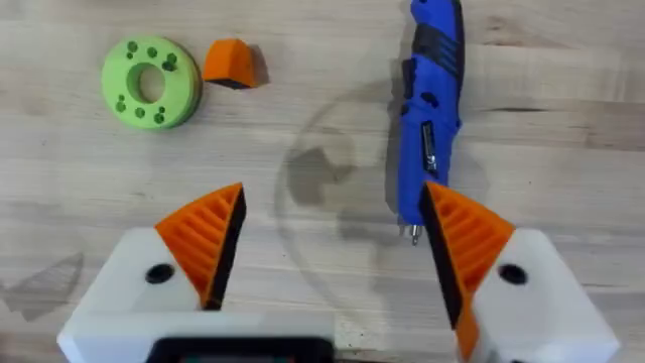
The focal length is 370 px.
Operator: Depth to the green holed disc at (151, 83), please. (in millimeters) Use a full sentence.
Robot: The distance between the lens and the green holed disc at (151, 83) is 366 mm.
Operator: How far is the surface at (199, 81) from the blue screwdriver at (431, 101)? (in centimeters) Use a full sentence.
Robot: A straight line from the surface at (199, 81) to the blue screwdriver at (431, 101) would be 22.4 cm long.
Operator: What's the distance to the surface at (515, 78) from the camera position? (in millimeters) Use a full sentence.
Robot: The distance from the camera to the surface at (515, 78) is 351 mm.
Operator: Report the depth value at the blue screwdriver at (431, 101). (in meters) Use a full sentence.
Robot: The distance between the lens and the blue screwdriver at (431, 101) is 0.319 m.
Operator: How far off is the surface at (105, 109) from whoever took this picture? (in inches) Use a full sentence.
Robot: Seen from the camera, the surface at (105, 109) lies at a depth of 14.7 in.
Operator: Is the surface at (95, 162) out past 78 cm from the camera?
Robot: no
